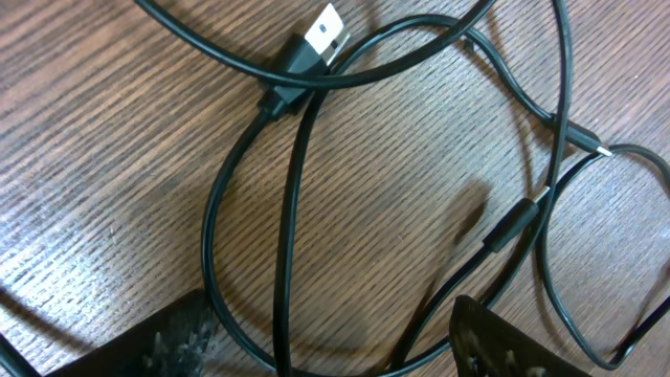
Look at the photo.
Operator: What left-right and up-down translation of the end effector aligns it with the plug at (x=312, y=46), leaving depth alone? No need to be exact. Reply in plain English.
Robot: 6 millimetres to the left and 66 millimetres up in the end effector's frame.
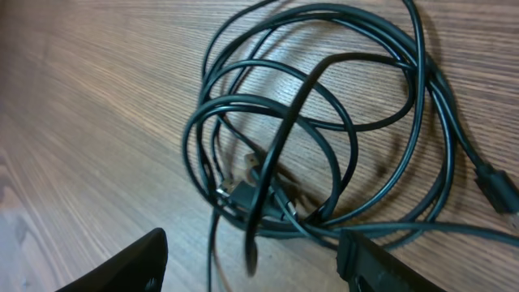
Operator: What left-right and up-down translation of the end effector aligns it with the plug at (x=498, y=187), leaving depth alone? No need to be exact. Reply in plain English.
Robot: 96 millimetres to the right and 13 millimetres up in the end effector's frame.
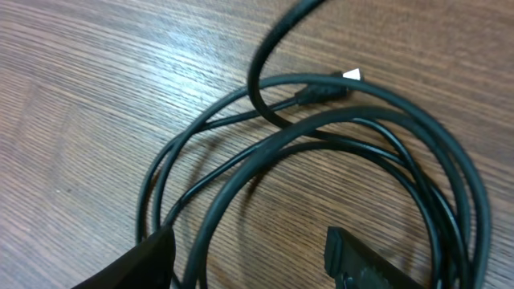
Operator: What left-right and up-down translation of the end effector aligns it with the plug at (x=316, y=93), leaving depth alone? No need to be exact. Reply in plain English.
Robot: 27 millimetres to the right and 44 millimetres up in the end effector's frame.
